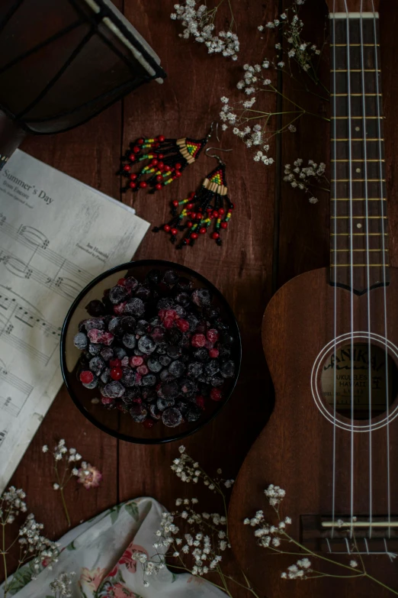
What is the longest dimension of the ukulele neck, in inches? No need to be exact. 7
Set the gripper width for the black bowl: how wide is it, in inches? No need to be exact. 5
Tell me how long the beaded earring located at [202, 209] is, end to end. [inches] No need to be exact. 3
